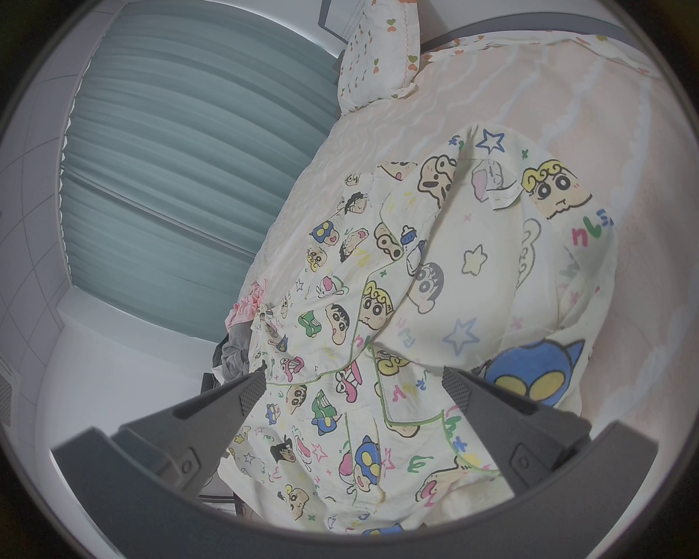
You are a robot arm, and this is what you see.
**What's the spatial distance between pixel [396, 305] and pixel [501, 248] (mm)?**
93 millimetres

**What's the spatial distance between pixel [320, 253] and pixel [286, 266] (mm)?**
227 millimetres

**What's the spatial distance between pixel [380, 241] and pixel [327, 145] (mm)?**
830 millimetres

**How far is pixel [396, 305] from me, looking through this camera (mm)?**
160 millimetres

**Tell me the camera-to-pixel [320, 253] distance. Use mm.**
301 millimetres

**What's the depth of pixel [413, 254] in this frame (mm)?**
158 millimetres

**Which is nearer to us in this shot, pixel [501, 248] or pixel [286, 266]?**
Pixel [501, 248]

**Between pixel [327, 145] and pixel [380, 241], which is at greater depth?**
Pixel [327, 145]

